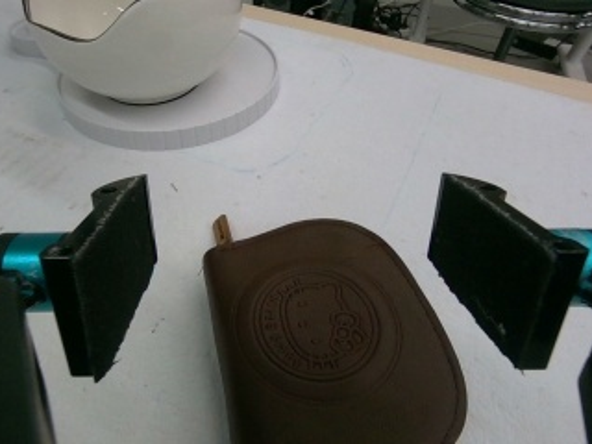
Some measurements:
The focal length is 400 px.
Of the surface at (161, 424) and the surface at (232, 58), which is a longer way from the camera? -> The surface at (232, 58).
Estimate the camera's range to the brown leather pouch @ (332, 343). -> 0.145m.
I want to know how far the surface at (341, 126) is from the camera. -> 0.285m.
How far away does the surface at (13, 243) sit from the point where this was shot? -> 0.079m.
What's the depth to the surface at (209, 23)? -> 0.228m.
